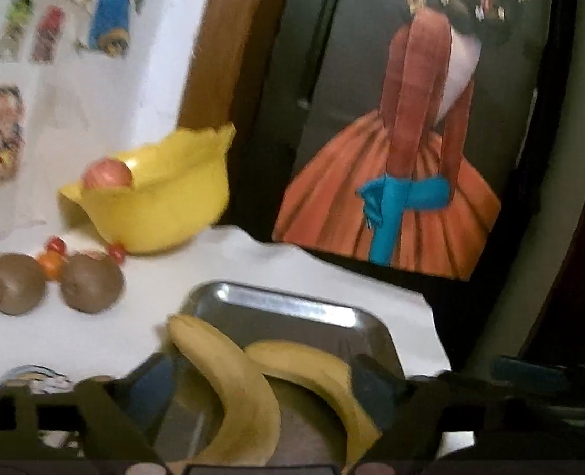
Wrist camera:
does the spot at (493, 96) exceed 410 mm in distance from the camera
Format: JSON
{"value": true}
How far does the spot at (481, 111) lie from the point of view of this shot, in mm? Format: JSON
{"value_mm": 854}
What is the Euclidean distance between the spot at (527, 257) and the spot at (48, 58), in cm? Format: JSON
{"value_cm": 118}
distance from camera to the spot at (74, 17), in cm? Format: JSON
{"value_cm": 32}
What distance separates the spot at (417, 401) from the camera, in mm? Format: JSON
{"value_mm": 90}
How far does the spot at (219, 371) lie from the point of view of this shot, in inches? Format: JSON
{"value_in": 10}
